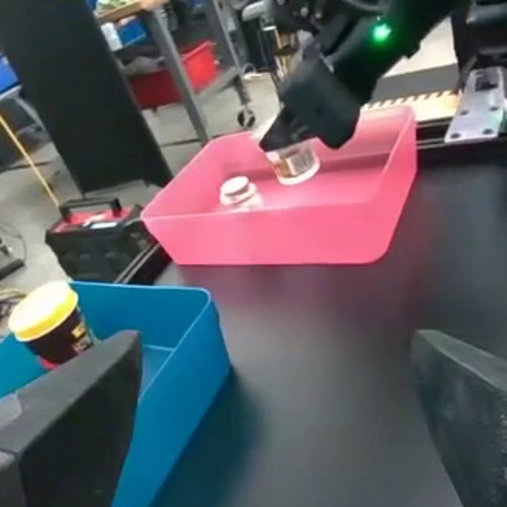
**How broad is the yellow lid @ (48, 305)?
Options: 7.1 centimetres | 4.9 centimetres | 2.3 centimetres | 3.3 centimetres**
4.9 centimetres

